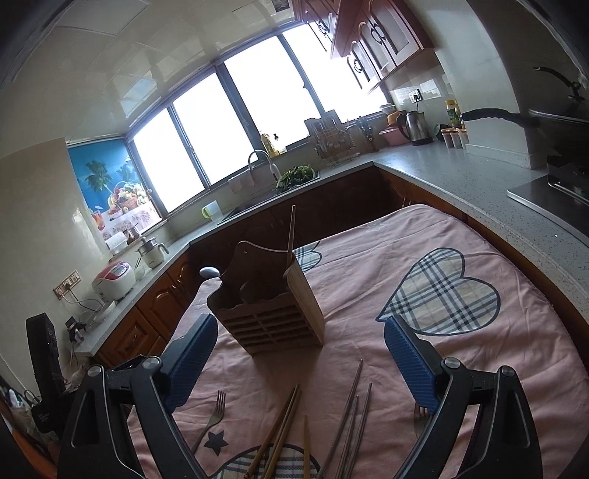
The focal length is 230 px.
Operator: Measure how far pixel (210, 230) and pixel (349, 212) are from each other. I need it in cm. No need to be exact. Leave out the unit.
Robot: 97
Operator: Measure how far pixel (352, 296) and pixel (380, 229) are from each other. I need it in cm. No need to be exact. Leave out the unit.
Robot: 25
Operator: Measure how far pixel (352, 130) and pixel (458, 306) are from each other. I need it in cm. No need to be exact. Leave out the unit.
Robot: 159
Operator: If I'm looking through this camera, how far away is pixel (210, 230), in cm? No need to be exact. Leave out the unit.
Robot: 154
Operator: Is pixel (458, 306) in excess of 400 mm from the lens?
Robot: no
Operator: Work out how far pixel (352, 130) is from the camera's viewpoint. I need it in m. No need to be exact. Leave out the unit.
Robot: 1.49
